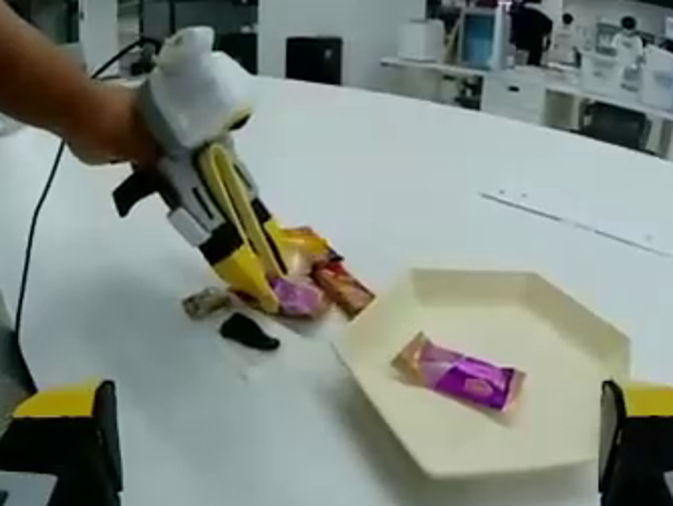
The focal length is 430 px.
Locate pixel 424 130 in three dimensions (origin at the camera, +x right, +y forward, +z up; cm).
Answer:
(19.9, 92.8, 27.8)

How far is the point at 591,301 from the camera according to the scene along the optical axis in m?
0.363

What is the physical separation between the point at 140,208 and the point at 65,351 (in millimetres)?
277

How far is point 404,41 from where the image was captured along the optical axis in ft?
8.623

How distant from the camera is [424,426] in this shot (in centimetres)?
24.9

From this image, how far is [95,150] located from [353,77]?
283.4 centimetres

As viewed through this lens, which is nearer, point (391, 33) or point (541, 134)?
point (541, 134)

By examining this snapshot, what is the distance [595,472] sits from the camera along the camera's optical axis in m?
0.205

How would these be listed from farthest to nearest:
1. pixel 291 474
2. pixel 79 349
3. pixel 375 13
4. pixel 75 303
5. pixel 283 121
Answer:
pixel 375 13
pixel 283 121
pixel 75 303
pixel 79 349
pixel 291 474

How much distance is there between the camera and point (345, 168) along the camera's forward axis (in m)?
0.674

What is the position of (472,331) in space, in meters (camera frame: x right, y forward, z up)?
(0.108, 0.329, -0.065)

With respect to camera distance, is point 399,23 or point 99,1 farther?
point 99,1

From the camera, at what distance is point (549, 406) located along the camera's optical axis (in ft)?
0.832

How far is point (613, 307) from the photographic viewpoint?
0.351m

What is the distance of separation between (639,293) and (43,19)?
6828 millimetres

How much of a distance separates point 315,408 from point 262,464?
0.055 metres

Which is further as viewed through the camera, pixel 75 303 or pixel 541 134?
pixel 541 134

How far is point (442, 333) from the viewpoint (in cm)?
32.8

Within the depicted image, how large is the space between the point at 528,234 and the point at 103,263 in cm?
48.8

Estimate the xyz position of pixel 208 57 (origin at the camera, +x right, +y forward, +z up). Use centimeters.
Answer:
(-8.6, 25.0, 12.6)

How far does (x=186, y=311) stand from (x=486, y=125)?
2.970ft

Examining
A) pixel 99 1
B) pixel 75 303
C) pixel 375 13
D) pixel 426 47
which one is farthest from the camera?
pixel 99 1

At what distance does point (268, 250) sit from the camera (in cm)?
35.3
